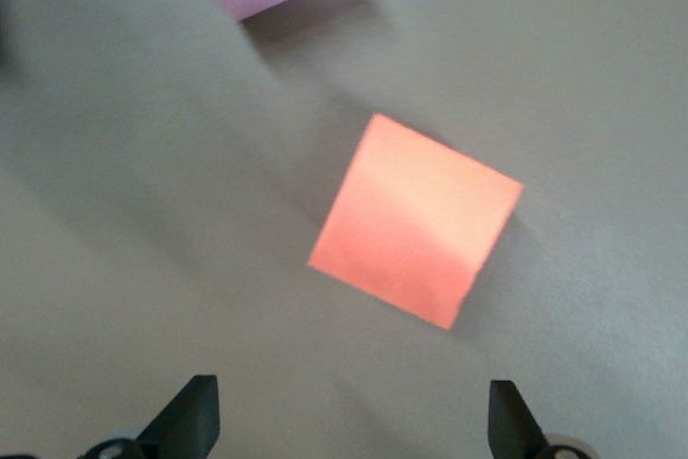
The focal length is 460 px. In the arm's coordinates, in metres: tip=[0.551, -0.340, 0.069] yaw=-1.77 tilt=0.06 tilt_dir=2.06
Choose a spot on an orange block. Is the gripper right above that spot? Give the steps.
Orange block: pixel (415, 221)
Going straight down, the gripper lands at: (370, 330)
Offset right in the image ≈ 0.023 m
Offset up in the image ≈ 0.063 m
Image right, in the arm's axes = (cos(yaw), sin(yaw)) = (cos(-1.77), sin(-1.77)) = (-0.198, -0.980)
Image up, in the arm's axes = (-sin(yaw), cos(yaw)) = (0.980, -0.198)
Move = offset right × image right + offset up × image up = 0.023 × (-0.198, -0.980) + 0.063 × (0.980, -0.198) = (0.057, -0.035) m
Goal = tip + move = (0.551, -0.340) + (0.057, -0.035) = (0.608, -0.375) m
Length of the move = √(0.057² + (-0.035)²) = 0.067 m
Lined up (within 0.02 m)? 0.067 ≥ 0.02, so no
